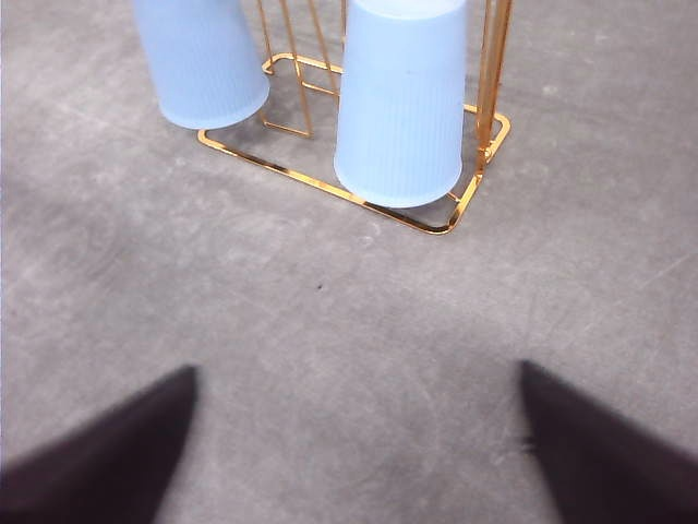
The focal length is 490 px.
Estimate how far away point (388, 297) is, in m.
0.31
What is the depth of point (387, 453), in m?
0.26
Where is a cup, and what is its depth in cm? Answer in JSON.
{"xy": [404, 79], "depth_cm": 24.1}
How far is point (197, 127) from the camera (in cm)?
35.3
